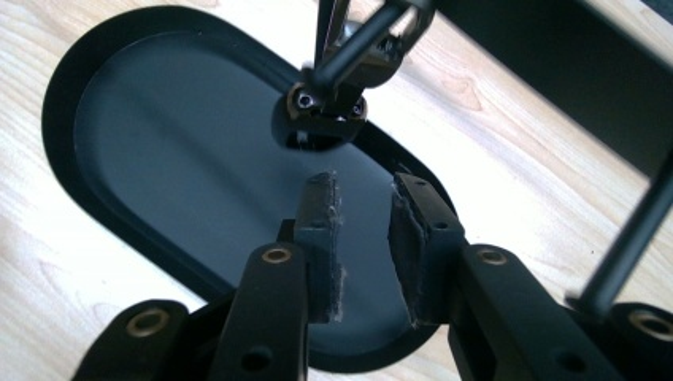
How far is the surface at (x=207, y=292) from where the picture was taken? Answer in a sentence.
It's roughly 23.7 cm from the lens.
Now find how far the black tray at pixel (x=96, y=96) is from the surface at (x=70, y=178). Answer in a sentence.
It's about 6.1 cm.
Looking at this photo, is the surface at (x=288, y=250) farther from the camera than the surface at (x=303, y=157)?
no
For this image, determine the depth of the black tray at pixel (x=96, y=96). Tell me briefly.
24.4 cm.
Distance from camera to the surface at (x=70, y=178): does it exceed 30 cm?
no
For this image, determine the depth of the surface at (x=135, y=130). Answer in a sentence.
I'd estimate 24.4 cm.
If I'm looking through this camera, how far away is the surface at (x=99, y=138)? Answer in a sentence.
Its depth is about 24.1 cm.
